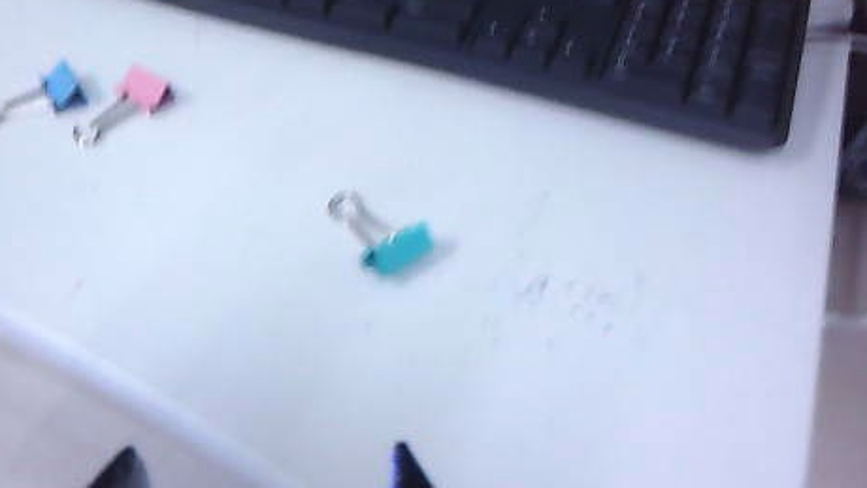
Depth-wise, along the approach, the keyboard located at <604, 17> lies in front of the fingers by 33.1 centimeters.
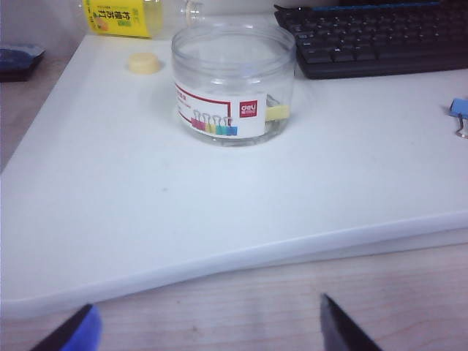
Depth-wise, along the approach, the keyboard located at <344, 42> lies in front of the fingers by 33.4 centimeters.
